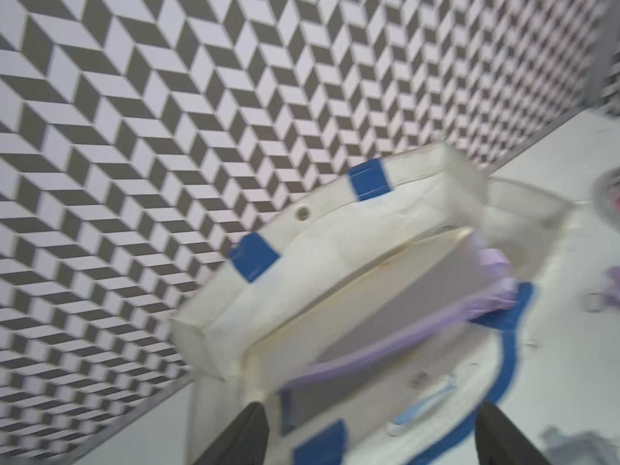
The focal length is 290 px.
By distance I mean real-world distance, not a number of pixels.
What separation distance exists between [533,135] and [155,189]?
2.185ft

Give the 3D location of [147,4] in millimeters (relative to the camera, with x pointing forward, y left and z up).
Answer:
(292, 139, 187)

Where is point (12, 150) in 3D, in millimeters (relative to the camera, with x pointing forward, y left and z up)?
(319, 269, 70)

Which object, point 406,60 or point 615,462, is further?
point 406,60

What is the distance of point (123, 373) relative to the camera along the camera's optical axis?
0.51 m

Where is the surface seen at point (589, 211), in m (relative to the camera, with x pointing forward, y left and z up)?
(0.401, -0.435, 0.032)

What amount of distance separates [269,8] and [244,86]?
77mm

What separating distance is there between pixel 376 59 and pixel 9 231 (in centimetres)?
44.9

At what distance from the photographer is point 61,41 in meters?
0.29

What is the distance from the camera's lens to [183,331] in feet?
0.91

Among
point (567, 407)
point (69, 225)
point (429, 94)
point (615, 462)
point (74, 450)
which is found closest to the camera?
point (615, 462)

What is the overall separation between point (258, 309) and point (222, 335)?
0.04m

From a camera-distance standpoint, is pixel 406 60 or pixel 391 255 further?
pixel 406 60

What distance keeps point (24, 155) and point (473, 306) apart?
0.42m

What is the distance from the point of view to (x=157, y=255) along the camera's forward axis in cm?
42.5

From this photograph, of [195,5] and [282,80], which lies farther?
[282,80]

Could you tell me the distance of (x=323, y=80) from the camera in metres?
0.38

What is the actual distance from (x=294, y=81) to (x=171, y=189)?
7.56 inches

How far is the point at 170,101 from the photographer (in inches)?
13.30

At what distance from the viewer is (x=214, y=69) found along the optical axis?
334 mm

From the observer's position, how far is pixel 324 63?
367 mm

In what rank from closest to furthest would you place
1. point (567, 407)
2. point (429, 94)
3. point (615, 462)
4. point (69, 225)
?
point (615, 462), point (567, 407), point (69, 225), point (429, 94)

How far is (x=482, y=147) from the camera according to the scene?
21.17 inches
